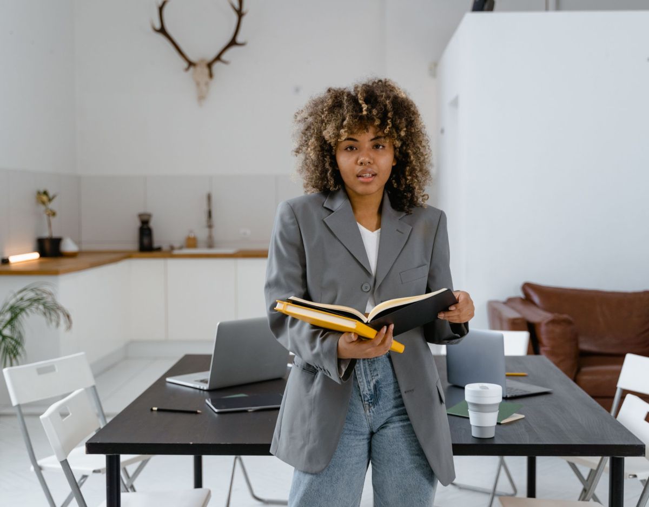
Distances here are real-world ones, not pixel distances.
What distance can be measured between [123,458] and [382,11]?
4969 millimetres

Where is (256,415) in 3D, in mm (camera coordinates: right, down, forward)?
(-188, 447, 1921)

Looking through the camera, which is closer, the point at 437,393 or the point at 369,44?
the point at 437,393

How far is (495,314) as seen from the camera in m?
4.27

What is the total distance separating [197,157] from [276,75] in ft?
3.34

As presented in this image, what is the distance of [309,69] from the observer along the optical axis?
6.24 metres

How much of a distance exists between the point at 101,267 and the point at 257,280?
4.13ft

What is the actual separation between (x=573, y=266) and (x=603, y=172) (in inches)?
25.5

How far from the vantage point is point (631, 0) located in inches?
231

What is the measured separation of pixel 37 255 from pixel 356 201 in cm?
424

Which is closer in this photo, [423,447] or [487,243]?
[423,447]

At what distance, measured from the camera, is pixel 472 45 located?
181 inches

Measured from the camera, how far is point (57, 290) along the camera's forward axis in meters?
4.29

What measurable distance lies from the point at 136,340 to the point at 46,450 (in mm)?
2249

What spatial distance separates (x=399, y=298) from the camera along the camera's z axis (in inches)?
53.2

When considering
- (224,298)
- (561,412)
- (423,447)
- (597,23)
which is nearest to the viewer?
(423,447)

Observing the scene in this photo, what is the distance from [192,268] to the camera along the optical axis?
569cm

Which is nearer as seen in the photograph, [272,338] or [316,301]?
[316,301]

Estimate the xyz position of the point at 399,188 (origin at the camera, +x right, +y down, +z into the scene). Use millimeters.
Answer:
(175, -151, 1619)

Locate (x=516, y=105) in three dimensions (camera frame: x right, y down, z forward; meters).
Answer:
(1.27, -0.98, 4.61)

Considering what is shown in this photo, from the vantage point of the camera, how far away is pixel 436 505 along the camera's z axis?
289 cm

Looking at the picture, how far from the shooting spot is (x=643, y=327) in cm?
413

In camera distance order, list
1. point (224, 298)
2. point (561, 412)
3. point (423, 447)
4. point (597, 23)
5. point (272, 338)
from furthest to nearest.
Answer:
point (224, 298) → point (597, 23) → point (272, 338) → point (561, 412) → point (423, 447)
